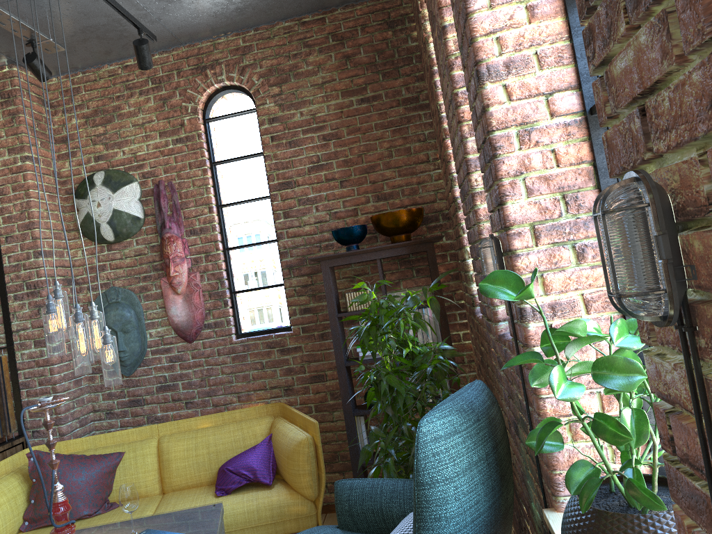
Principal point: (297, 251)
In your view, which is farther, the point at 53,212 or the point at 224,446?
the point at 53,212

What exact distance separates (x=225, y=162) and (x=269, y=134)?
40 cm

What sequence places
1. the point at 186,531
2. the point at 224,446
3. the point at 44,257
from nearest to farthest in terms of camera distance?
the point at 186,531
the point at 224,446
the point at 44,257

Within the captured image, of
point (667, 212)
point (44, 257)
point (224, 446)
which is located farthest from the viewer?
point (44, 257)

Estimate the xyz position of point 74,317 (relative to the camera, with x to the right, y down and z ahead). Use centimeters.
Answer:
(-96, 28, 264)

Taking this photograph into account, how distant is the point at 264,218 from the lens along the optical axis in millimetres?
4308

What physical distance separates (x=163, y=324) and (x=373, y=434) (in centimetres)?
194

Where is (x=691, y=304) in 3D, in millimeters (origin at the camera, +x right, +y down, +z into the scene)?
(369, 50, 575)

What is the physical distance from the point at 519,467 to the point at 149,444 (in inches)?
96.1

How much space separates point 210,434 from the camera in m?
3.93

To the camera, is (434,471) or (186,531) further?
(186,531)

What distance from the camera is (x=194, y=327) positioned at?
4210 mm

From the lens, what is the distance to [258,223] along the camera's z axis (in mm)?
4315

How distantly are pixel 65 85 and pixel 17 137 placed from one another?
0.59 metres

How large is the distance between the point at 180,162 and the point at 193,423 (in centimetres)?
179

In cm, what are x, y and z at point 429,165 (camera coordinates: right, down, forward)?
(85, -55, 397)

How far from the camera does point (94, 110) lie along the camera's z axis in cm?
444

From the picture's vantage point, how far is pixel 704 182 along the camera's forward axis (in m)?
0.51

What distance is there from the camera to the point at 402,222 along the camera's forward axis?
3.63 m

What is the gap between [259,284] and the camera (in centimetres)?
430

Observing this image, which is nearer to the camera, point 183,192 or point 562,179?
point 562,179

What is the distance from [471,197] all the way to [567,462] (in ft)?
3.58

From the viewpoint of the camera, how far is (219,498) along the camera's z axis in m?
3.50
